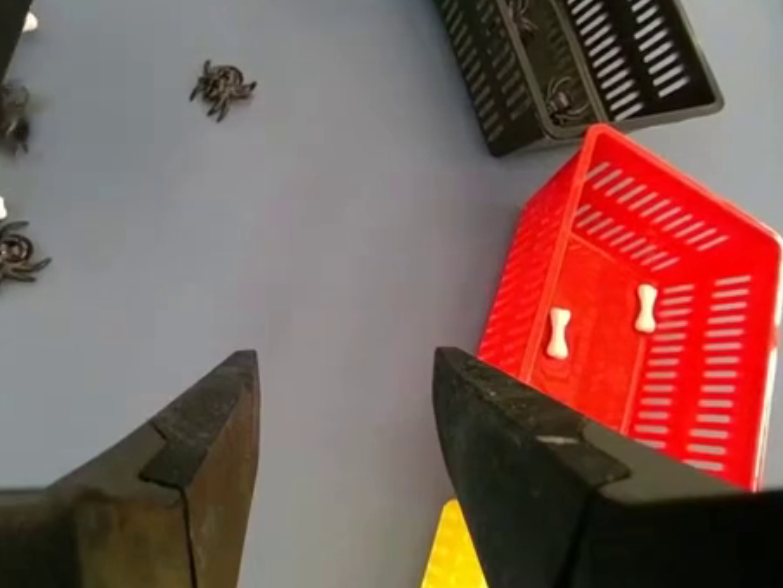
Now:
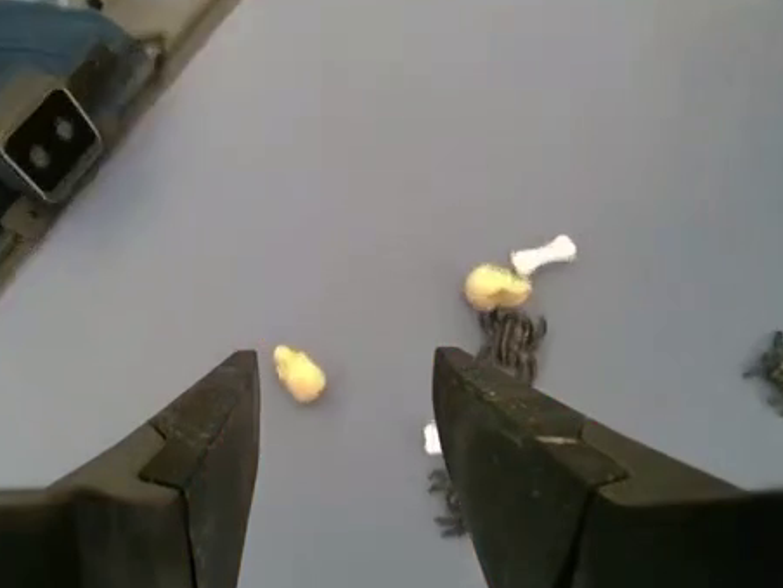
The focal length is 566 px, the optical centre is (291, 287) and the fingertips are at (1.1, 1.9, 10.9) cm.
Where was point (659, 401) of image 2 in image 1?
[135, 134]
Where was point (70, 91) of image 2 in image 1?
out of view
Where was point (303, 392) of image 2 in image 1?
out of view
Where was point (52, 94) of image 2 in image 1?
out of view
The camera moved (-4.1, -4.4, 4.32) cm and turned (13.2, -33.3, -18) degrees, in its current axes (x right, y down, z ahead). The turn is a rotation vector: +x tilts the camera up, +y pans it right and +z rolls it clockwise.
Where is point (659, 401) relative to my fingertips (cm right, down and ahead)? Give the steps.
In image 1: (135, 134)
Lens distortion: small
With the camera's turn undone = (135, 134) rotated by (-13.2, 33.3, 18) degrees = (504, 280)
Disparity in x = 504 − 659 = -155 px
Pixels from centre = 504 − 291 = 213 px
Depth = (focal length × move right − pixels from centre × move ahead) ÷ disparity = (566 × (-4.1) − 213 × 4.32) ÷ (-155) = (-2320.6 − 920.16) ÷ (-155) = -3240.76 ÷ (-155) = 20.9 cm
Right of the camera = (x − centre x) × depth ÷ focal length = (659 − 291) × 20.9 ÷ 566 = 13.6 cm
Down from the camera = (y − centre y) × depth ÷ focal length = (401 − 287) × 20.9 ÷ 566 = 4.2 cm
Offset = (right, down, depth) − fingertips = (13.6, 4.2, 20.9) − (1.1, 1.9, 10.9) = (12.5, 2.3, 10.0) cm
Between the fingers? no
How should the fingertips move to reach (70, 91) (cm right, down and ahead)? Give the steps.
In image 1: out of view, so can't triangulate
Depth by eye ≈ 26.6 cm
Right of the camera = (x − centre x) × depth ÷ focal length = (70 − 291) × 26.6 ÷ 566 = -10.4 cm
Down from the camera = (y − centre y) × depth ÷ focal length = (91 − 287) × 26.6 ÷ 566 = -9.2 cm
Offset = (right, down, depth) − fingertips = (-10.4, -9.2, 26.6) − (1.1, 1.9, 10.9) = (-11.5, -11.1, 15.7) cm
Between the fingers? no
